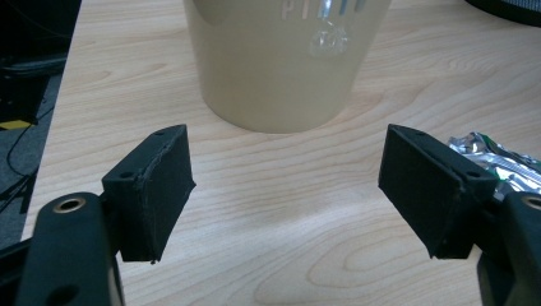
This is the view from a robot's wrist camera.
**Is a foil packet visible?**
yes

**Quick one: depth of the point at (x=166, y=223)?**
From where the picture was taken, the point at (x=166, y=223) is about 8.3 centimetres away.

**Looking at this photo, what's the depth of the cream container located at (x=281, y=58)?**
The camera is separated from the cream container located at (x=281, y=58) by 16.8 centimetres.

